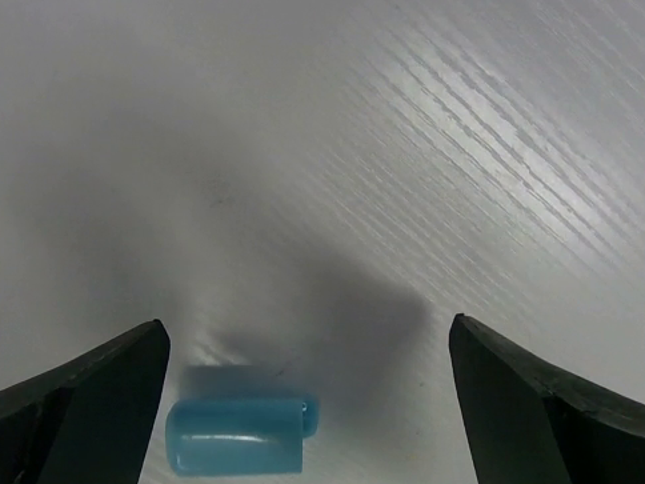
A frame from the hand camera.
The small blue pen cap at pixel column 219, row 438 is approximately 2.2 centimetres in width.
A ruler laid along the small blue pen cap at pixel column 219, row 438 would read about 4.1 centimetres.
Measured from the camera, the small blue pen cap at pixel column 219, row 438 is 15.5 centimetres away.
